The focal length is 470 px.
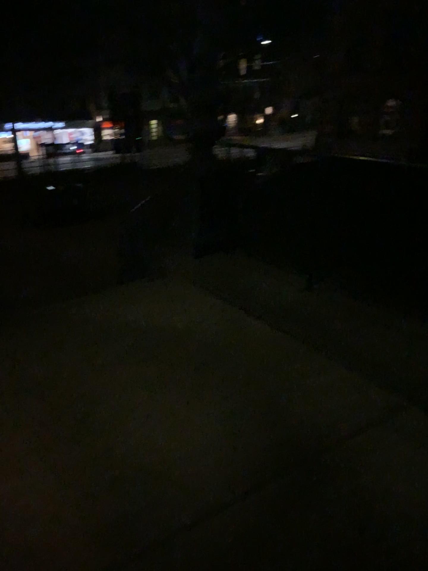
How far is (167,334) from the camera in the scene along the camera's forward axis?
3.35m

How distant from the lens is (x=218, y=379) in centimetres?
279

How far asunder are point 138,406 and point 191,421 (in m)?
0.32

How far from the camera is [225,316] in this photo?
3.60 meters

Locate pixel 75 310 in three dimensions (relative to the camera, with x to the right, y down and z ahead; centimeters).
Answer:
(-110, 25, 380)

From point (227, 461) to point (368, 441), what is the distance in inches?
26.9

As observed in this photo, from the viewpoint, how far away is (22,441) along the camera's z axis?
2.27 metres

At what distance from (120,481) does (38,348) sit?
4.73 feet

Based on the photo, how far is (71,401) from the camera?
8.46 feet

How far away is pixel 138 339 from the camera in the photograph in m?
3.29

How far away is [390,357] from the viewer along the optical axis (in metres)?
2.77

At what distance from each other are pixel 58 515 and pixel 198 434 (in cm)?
72

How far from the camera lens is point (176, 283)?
426 centimetres

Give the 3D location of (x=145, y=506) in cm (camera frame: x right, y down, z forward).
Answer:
(-27, 91, 190)

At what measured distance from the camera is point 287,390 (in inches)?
105

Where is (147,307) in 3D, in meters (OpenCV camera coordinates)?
(-0.53, 0.23, 3.80)
